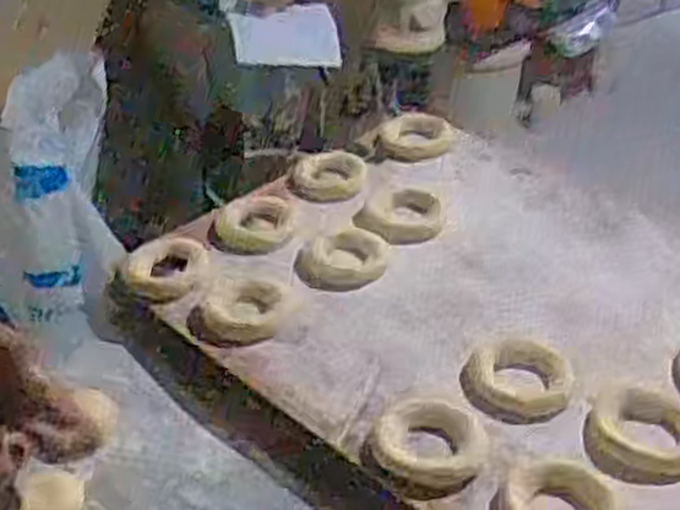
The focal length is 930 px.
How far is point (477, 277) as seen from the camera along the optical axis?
809mm

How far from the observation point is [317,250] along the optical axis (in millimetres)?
817

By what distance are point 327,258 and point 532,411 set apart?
0.229 m

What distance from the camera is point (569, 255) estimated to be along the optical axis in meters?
0.825

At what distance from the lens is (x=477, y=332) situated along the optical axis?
754 mm

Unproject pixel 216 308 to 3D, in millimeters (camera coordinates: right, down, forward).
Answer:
(-100, 43, 751)

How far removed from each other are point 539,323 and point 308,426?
0.739 ft

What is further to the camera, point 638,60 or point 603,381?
point 638,60

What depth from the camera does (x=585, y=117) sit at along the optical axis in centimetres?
99.4

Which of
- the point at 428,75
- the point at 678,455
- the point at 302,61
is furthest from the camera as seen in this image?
the point at 428,75

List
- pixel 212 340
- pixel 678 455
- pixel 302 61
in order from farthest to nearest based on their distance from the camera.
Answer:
pixel 302 61 > pixel 212 340 > pixel 678 455

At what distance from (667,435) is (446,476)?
0.558ft

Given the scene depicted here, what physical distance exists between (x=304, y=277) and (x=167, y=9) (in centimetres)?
24.4

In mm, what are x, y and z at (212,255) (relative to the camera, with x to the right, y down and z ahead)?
(-110, 1, 799)

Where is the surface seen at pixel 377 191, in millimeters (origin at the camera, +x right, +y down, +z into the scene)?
(37, -61, 893)

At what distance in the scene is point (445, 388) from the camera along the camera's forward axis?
70.1 centimetres

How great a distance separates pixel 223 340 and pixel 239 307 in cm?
3.5

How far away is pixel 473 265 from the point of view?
82.1cm

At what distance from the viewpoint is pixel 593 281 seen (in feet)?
2.628

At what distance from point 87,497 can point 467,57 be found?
0.562 m

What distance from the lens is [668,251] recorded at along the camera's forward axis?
2.736 feet

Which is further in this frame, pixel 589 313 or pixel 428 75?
pixel 428 75

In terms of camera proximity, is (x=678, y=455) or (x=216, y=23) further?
(x=216, y=23)
